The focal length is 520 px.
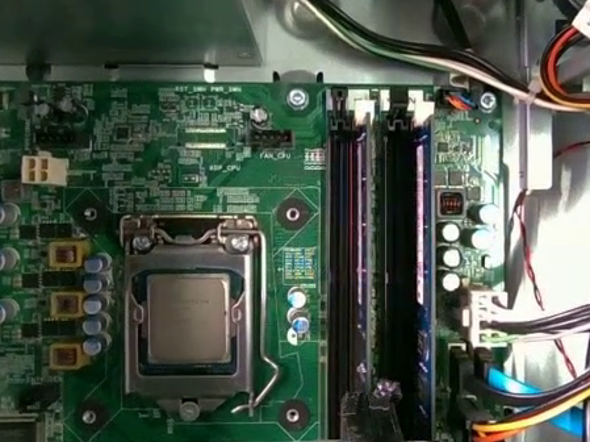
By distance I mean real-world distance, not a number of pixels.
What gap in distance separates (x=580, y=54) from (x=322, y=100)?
3.52 inches

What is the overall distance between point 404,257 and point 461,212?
0.089ft

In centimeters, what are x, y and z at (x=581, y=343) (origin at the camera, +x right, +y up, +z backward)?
(11.1, -4.8, -19.3)

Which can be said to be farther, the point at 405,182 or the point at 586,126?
the point at 586,126

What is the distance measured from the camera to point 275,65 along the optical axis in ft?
0.68

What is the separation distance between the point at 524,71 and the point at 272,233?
0.12 metres

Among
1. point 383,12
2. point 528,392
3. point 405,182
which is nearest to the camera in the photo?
point 528,392

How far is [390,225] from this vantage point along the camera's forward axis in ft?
0.62

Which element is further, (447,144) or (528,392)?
(447,144)

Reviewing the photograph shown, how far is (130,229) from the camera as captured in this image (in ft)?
0.64

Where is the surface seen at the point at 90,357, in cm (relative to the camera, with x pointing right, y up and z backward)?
(-7.5, -5.0, -19.7)

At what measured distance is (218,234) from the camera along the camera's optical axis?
195mm

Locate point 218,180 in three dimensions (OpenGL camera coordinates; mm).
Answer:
(-28, 15, -198)

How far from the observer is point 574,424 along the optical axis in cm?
15.5

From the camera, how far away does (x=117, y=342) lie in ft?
0.65

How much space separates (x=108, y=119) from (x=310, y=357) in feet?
0.38

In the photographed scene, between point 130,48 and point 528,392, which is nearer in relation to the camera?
point 528,392

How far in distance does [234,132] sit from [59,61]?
0.237 feet

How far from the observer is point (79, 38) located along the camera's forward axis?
0.18 meters

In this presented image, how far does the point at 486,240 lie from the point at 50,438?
0.581ft

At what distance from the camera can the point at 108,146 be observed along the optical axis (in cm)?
20.0

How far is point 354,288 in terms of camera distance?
19.2cm

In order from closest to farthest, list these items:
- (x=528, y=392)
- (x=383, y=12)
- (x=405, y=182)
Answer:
1. (x=528, y=392)
2. (x=405, y=182)
3. (x=383, y=12)
